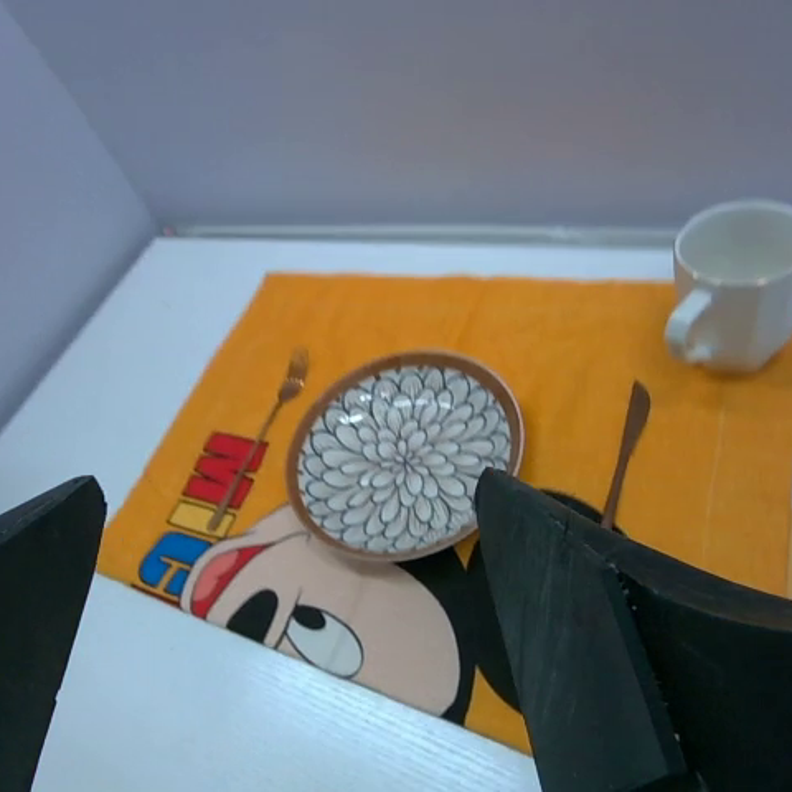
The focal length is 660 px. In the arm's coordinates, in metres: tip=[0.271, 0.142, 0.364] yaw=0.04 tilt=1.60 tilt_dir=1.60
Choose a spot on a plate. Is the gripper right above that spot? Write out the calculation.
Plate: pixel (405, 454)
Where the gripper would land: (526, 783)
Offset right in the picture ~ -0.049 m
Offset up in the picture ~ 0.257 m
Picture right, in the arm's axes = (cos(yaw), sin(yaw)) = (cos(0.04), sin(0.04)) = (0.999, 0.040)
Picture up, in the arm's axes = (-sin(yaw), cos(yaw)) = (-0.040, 0.999)
Move = offset right * picture right + offset up * picture up = -0.049 * (0.999, 0.040) + 0.257 * (-0.040, 0.999) = (-0.059, 0.255) m
Target = tip + move = (0.271, 0.142) + (-0.059, 0.255) = (0.212, 0.397) m
Length of the move = sqrt((-0.059)**2 + 0.255**2) = 0.262 m
Lined up (within 0.02 m)? 0.262 >= 0.02, so no
